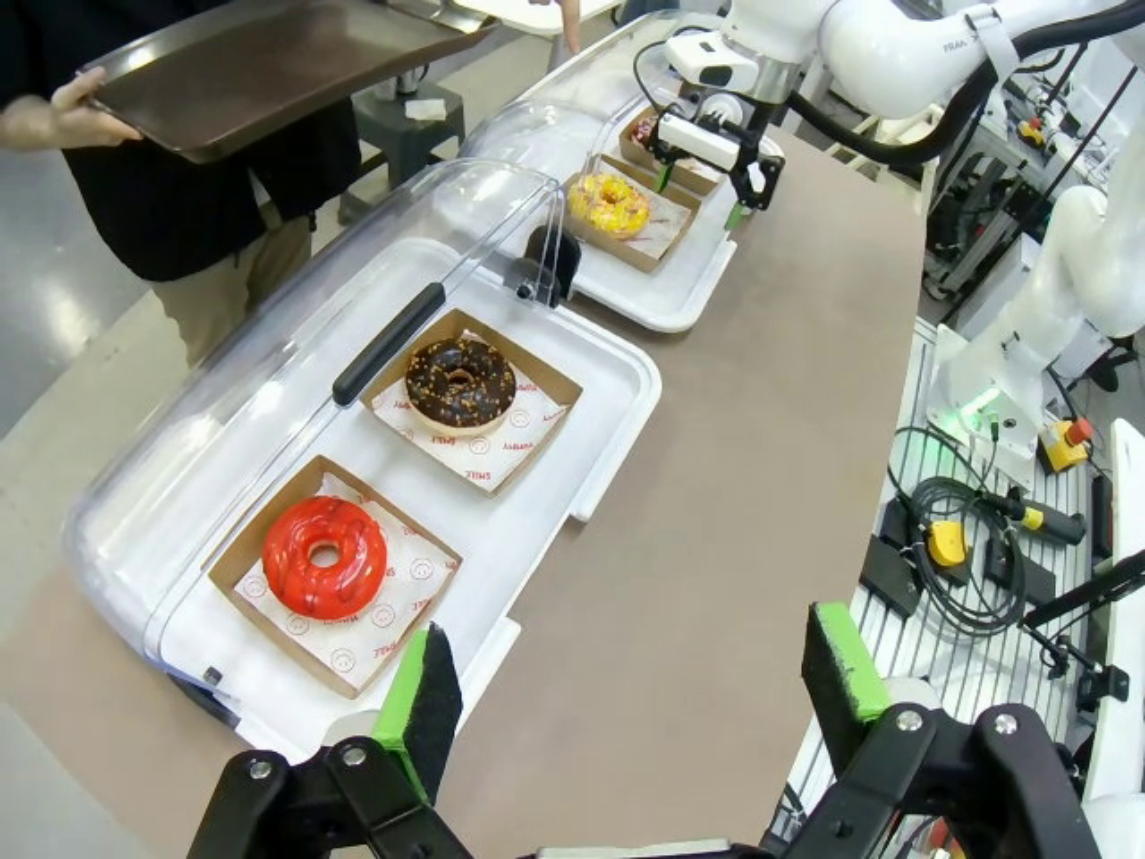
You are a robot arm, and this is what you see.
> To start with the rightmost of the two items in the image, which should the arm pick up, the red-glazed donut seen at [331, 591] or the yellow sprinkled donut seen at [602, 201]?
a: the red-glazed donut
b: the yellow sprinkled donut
b
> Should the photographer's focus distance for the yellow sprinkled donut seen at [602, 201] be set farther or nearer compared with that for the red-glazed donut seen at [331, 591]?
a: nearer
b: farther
b
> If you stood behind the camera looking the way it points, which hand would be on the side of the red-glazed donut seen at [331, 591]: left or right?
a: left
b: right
a
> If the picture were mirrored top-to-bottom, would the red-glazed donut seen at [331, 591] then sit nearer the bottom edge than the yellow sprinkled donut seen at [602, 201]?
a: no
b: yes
a
